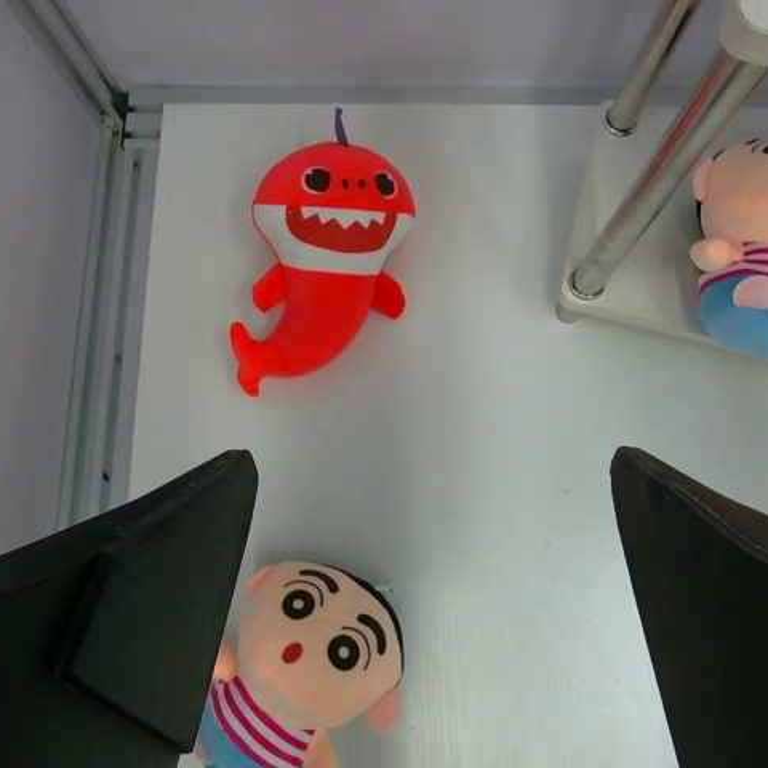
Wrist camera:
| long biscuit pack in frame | N |
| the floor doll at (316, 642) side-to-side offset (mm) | left 75 |
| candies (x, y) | not in view |
